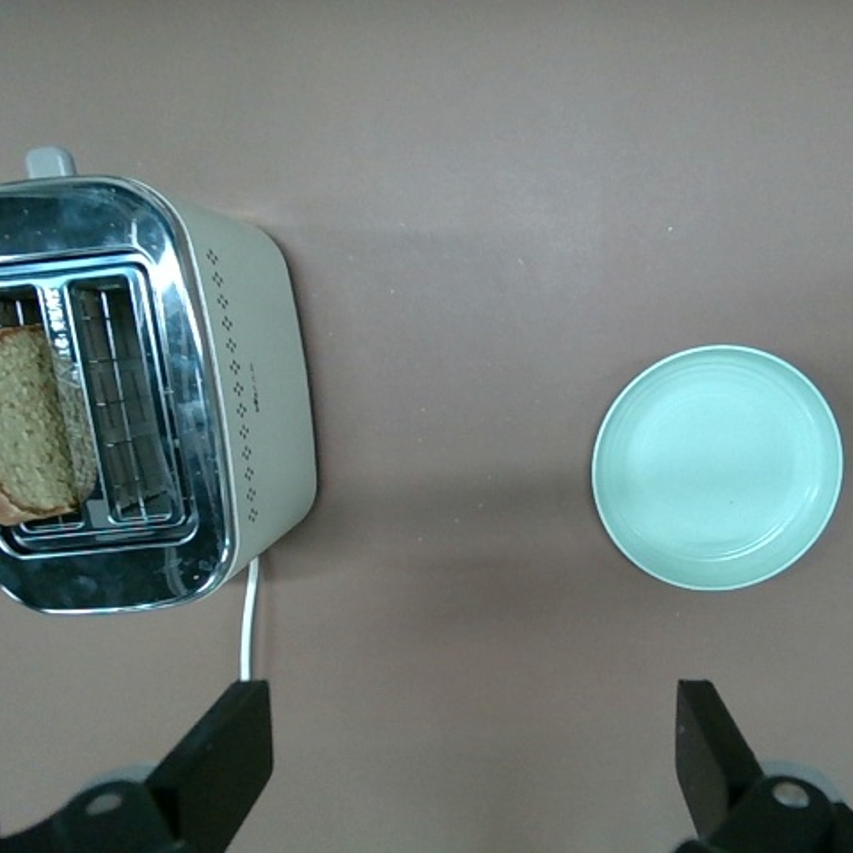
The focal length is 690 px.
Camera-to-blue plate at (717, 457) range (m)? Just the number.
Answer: 0.561
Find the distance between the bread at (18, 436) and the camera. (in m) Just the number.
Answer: 0.366
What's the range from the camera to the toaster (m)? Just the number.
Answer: 0.375
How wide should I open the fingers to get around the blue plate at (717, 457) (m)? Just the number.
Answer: 0.199
